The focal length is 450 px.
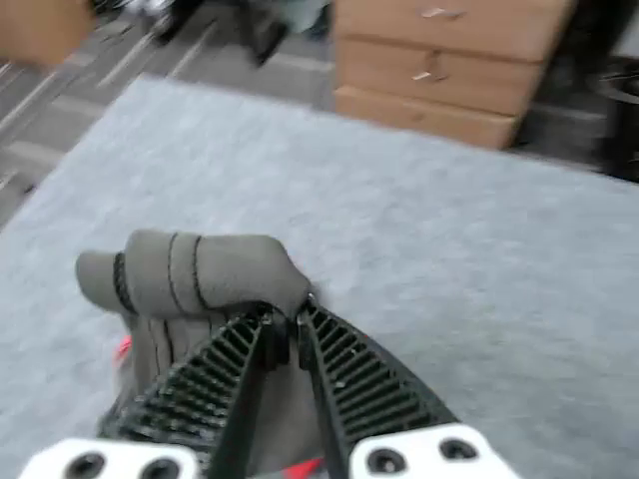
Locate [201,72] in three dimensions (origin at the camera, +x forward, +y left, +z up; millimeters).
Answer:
(1638, 379, 580)

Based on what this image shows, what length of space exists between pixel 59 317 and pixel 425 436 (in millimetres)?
491

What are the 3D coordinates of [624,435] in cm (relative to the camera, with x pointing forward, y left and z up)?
(34.2, -24.1, -15.3)

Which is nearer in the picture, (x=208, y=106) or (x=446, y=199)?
(x=446, y=199)

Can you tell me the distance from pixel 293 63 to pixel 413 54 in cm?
58.5

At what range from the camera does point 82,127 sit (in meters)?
1.562

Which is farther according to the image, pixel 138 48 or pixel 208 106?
pixel 138 48

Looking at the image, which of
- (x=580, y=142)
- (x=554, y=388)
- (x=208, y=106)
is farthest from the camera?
(x=580, y=142)

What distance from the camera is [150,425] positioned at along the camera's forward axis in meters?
0.083

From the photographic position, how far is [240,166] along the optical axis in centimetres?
55.8

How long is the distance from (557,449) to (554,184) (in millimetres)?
261

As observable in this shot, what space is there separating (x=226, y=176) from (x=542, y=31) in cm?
80.9

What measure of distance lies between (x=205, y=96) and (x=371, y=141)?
0.840 feet

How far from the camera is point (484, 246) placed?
1.469 ft

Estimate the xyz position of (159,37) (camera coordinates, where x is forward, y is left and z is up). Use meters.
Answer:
(1.778, 0.574, 0.765)

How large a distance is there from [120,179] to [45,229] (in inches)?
4.11

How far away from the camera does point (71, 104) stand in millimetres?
1645

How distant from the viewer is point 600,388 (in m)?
0.362

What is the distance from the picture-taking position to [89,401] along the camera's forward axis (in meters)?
0.420

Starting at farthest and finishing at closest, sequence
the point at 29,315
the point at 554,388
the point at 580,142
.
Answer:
the point at 580,142, the point at 29,315, the point at 554,388

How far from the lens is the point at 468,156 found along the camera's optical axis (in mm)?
514

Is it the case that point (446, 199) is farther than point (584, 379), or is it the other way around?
point (446, 199)

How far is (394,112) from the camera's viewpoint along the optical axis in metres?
1.259
